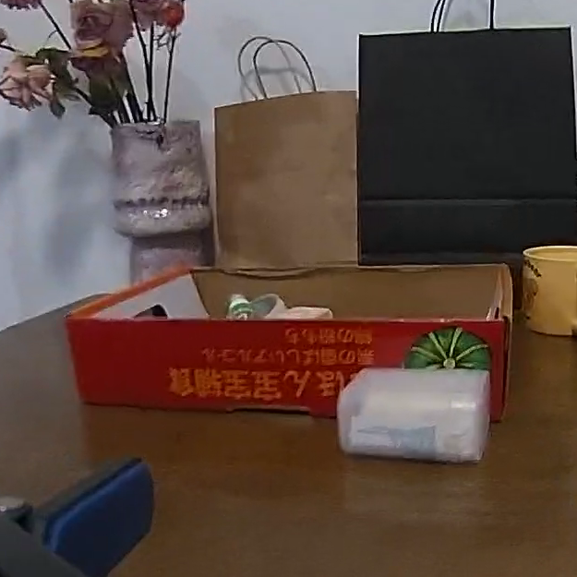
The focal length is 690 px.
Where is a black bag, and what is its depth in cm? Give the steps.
Location: (466, 144)
Edges: (356, 122), (575, 119)
Size in the image = √((575 - 356)² + (122 - 119)²) = 219 px
Actual size ≈ 25.4 cm
Distance = focal length · actual size / size in the image = 690 · 25.4 / 219 = 80.0 cm
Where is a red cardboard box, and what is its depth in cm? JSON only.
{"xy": [282, 365], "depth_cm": 46.5}
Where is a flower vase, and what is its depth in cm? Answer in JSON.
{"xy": [162, 199], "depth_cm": 84.7}
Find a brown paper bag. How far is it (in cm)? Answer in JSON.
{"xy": [286, 181], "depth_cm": 86.5}
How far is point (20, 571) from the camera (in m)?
0.068
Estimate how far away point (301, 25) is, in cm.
88.5
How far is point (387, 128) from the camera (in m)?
0.788
